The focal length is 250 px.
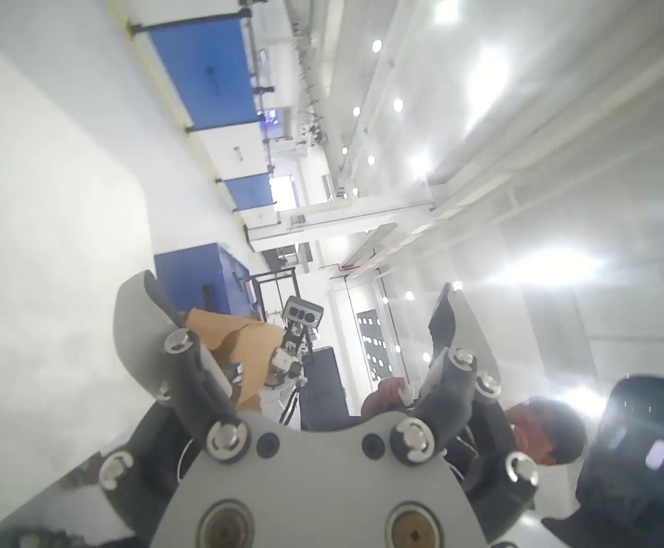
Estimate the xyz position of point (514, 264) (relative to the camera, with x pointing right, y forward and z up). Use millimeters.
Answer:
(4245, 5348, 197)

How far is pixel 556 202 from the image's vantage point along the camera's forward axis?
4.452m

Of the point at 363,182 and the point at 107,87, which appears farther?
the point at 363,182

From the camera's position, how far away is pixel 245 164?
14.938 ft

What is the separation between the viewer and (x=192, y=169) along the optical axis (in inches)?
138.71

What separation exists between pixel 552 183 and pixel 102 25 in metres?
6.625

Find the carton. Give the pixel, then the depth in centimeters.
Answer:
(244, 345), 22.2 centimeters

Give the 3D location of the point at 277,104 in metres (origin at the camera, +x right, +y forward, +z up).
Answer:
(-1.076, 5.848, 4.069)

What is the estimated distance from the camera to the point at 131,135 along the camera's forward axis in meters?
2.020

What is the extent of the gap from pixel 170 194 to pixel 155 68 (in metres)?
1.472

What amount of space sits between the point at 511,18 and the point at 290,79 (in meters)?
4.323

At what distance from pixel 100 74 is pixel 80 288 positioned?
7.698ft

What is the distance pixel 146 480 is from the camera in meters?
0.066

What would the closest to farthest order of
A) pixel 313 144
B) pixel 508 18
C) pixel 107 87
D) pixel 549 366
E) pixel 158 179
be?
1. pixel 107 87
2. pixel 158 179
3. pixel 508 18
4. pixel 549 366
5. pixel 313 144

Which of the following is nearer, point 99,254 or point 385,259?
point 99,254

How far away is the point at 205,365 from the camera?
80 mm

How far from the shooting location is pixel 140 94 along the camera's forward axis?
2.303 metres

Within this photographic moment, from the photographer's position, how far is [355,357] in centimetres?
797.1
